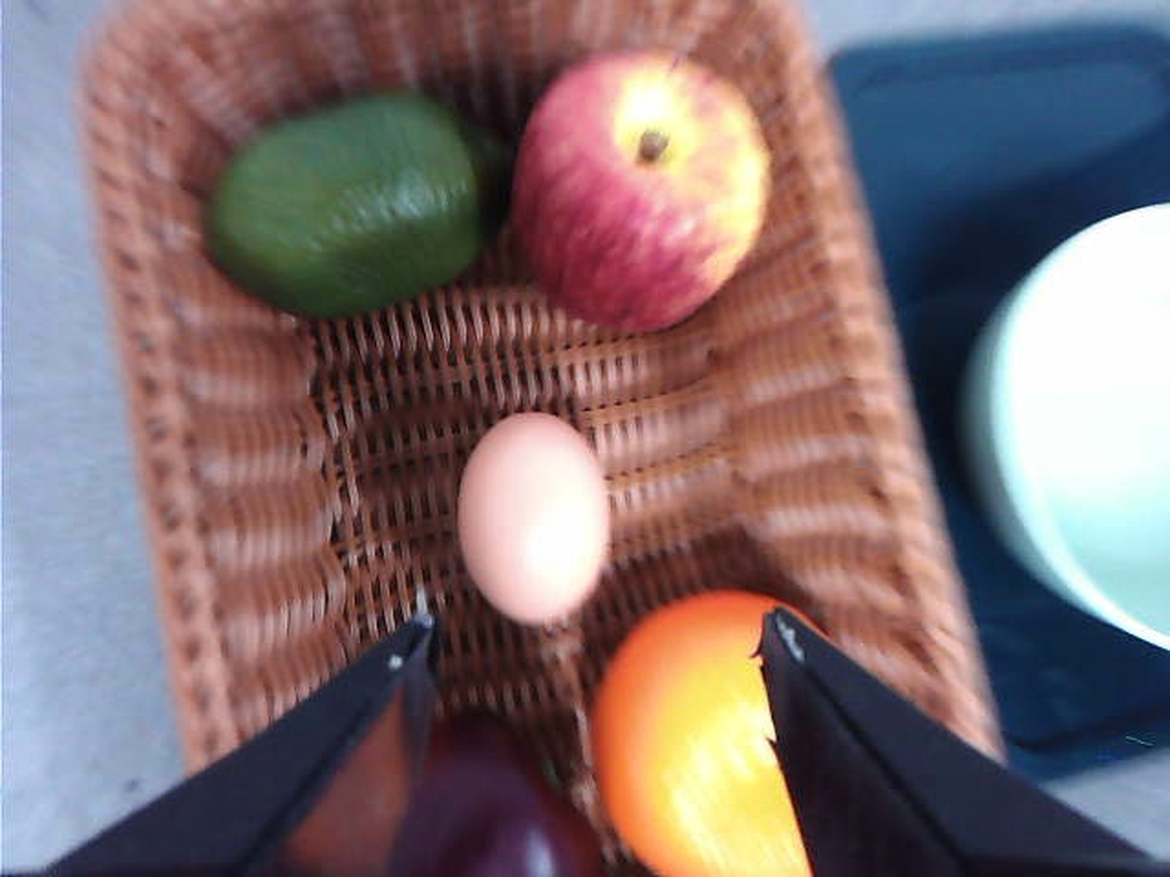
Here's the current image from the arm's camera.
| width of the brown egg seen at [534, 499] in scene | 4.2 centimetres. |
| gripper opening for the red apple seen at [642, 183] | 6.7 centimetres. |
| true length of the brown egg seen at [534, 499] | 5.9 centimetres. |
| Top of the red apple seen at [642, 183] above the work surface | 8.2 centimetres. |
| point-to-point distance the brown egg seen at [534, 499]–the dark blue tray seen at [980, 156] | 22.2 centimetres. |
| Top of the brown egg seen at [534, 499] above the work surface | 5.2 centimetres. |
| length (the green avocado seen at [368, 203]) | 8.4 centimetres. |
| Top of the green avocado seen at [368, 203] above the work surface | 6.6 centimetres. |
